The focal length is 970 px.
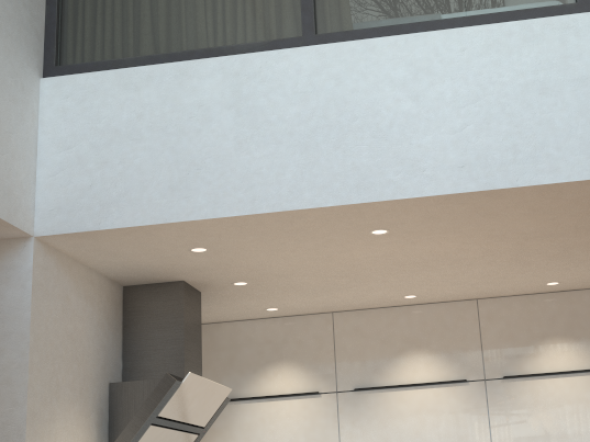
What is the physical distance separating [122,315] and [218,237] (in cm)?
98

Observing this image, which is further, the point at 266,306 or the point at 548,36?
the point at 266,306

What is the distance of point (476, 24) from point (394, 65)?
37 cm

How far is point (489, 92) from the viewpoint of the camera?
379cm

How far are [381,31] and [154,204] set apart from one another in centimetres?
116

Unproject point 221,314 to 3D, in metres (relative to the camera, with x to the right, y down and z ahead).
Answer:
(-0.42, 0.54, 5.72)

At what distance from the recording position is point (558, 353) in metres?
5.48

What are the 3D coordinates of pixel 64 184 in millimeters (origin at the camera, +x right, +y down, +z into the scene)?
(-937, -149, 4059)

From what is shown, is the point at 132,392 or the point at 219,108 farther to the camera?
the point at 132,392

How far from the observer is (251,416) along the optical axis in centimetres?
575

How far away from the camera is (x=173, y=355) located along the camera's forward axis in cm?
477

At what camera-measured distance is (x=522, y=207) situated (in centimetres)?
393

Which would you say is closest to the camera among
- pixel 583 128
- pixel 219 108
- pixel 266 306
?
pixel 583 128

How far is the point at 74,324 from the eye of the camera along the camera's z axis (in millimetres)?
4319

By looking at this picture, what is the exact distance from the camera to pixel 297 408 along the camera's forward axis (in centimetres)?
571

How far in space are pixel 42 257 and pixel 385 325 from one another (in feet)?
7.61

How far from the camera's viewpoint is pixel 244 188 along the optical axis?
3.89 metres

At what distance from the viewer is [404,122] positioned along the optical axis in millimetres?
3829

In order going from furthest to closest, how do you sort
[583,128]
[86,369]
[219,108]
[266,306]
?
[266,306] → [86,369] → [219,108] → [583,128]

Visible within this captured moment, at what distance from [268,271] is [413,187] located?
1239 millimetres

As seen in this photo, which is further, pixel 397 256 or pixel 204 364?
pixel 204 364

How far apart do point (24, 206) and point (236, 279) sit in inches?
49.6

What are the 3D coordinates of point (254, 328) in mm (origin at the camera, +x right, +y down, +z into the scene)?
(-240, 644, 5890)
